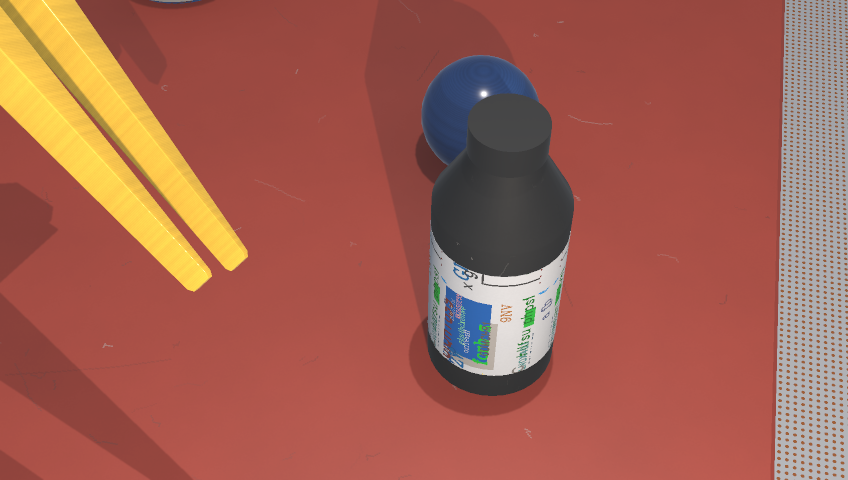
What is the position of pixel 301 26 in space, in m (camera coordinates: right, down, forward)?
(-0.066, -0.116, 0.688)

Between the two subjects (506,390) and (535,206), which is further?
(506,390)

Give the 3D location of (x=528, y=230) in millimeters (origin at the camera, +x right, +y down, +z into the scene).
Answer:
(38, -3, 462)

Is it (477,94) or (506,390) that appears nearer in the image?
(506,390)

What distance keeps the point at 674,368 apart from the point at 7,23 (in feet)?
1.004

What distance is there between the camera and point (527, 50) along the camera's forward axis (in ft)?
2.225

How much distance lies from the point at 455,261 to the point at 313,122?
0.188 m

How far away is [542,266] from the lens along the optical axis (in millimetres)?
476

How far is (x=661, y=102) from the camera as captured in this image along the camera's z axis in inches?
25.71

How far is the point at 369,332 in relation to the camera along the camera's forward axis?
0.554 m

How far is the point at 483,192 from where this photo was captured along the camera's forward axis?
1.500ft

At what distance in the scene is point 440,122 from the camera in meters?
0.584

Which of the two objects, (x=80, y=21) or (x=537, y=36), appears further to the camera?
(x=537, y=36)

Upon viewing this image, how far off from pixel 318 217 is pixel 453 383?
113 mm

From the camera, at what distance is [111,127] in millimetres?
421

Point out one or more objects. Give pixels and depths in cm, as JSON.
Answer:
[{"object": "bottle", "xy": [498, 250], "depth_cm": 46.3}]

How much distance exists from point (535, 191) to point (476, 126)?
33mm

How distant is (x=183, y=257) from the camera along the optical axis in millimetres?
391
